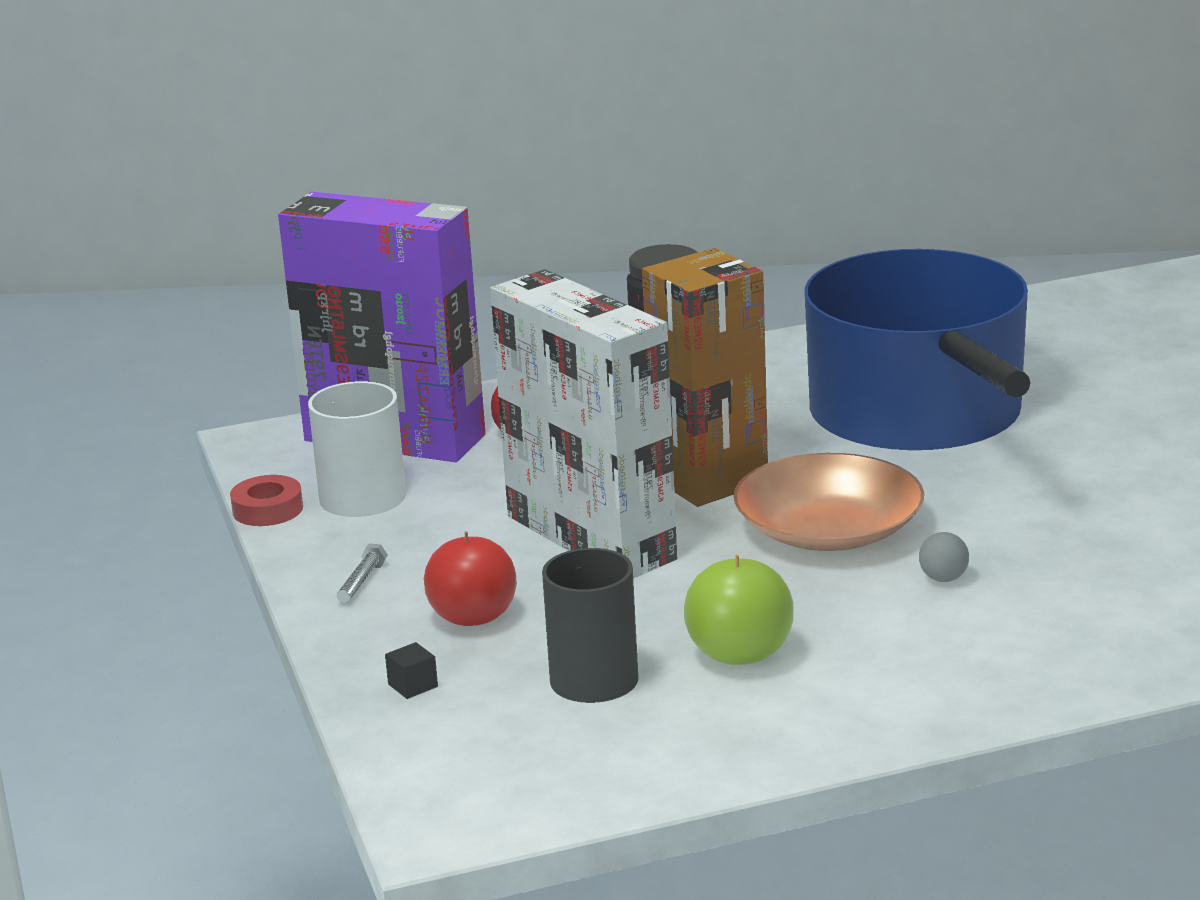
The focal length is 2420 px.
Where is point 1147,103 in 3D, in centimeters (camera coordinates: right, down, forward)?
(99.9, -63.2, 441.4)

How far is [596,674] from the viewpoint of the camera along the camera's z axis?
1782mm

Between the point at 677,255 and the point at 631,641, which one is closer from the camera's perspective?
the point at 631,641

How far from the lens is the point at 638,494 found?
6.344ft

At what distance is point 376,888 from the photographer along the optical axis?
162.7cm

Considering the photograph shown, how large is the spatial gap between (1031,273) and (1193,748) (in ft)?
5.267

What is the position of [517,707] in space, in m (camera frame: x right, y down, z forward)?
(-0.061, 0.191, 1.792)

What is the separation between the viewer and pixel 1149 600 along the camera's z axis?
188.6 cm

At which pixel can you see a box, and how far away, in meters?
[387,312], 2.131 meters

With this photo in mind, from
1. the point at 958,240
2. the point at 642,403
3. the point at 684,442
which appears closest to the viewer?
the point at 642,403

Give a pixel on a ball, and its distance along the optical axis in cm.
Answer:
[944,557], 190.5 cm

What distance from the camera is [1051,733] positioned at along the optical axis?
5.654 ft

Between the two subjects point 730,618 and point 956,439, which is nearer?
point 730,618

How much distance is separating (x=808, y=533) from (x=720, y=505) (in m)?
0.096

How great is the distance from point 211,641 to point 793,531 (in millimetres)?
1568

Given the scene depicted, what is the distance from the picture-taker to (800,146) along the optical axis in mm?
4469

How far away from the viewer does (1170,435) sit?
7.043 ft

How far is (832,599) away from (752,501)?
15.1cm

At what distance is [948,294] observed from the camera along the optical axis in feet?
7.473
